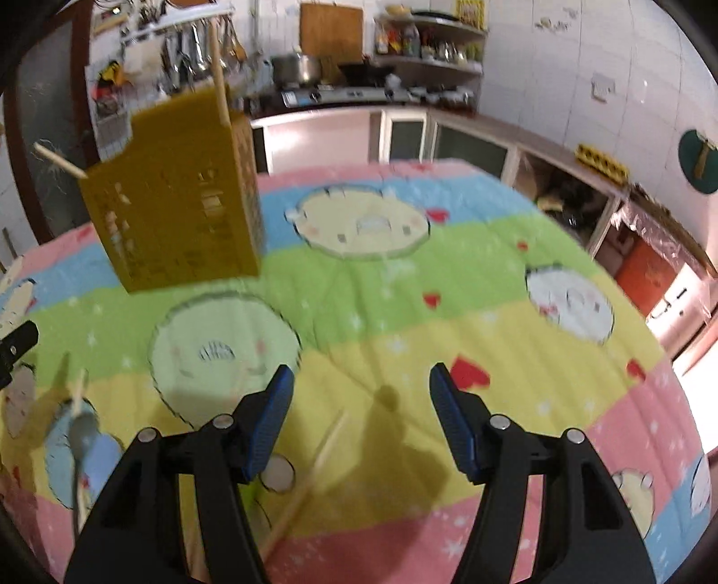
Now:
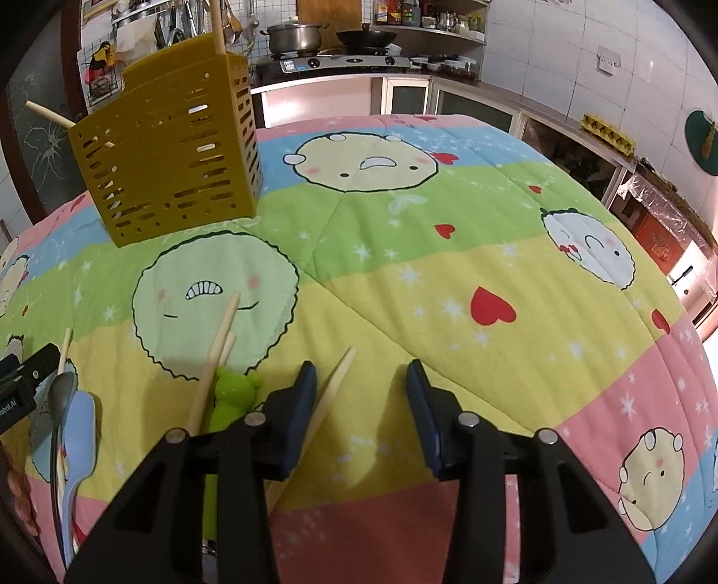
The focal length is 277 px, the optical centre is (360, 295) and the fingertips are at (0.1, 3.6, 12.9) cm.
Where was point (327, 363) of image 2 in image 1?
[324, 422]
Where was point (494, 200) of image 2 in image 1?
[481, 263]
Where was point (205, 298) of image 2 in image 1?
[217, 359]
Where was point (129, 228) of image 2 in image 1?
[139, 277]
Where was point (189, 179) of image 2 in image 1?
[197, 239]
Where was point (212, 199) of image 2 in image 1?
[219, 259]
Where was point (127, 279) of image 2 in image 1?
[141, 330]
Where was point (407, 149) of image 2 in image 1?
[401, 209]
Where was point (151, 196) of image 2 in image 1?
[161, 252]
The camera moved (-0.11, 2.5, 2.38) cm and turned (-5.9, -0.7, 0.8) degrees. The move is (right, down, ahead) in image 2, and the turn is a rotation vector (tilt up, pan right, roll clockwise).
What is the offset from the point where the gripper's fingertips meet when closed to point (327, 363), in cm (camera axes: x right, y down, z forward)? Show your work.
Match in image 1: (324, 422)
Lens distortion: too large to triangulate
Depth ~ 12.5 cm
Right of the camera = (x - centre x) * depth / focal length = (327 - 360) * 12.5 / 277 = -1.5 cm
Down from the camera = (y - centre y) * depth / focal length = (363 - 295) * 12.5 / 277 = 3.1 cm
From the fingertips = (right, down, depth) - fingertips = (-1.5, 3.1, 12.5) - (0.1, 3.6, 12.9) = (-1.6, -0.5, -0.4) cm
Between the fingers? yes
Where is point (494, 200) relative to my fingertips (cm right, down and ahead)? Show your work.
Match in image 1: (481, 263)
Lens distortion: too large to triangulate
Depth ~ 20.4 cm
Right of the camera ~ 11.3 cm
Down from the camera ~ -8.0 cm
From the fingertips = (right, down, depth) - fingertips = (11.3, -8.0, 20.4) - (0.1, 3.6, 12.9) = (11.2, -11.6, 7.5) cm
Between the fingers? no
